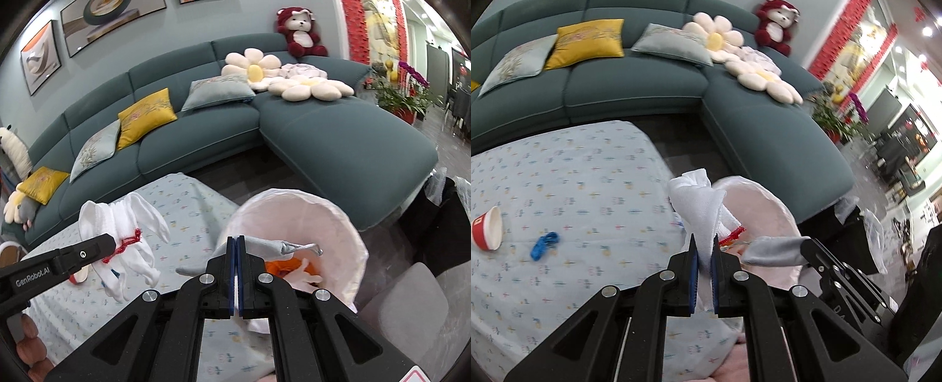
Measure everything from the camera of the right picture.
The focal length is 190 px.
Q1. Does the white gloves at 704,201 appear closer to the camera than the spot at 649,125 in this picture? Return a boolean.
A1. true

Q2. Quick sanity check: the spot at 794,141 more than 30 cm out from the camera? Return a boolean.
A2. true

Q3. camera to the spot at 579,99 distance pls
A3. 61 cm

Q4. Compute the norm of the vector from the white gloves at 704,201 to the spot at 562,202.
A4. 32 cm

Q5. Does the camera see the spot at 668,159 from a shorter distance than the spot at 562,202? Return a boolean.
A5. false

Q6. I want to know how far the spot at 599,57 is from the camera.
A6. 65 cm

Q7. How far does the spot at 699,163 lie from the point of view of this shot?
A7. 108 cm

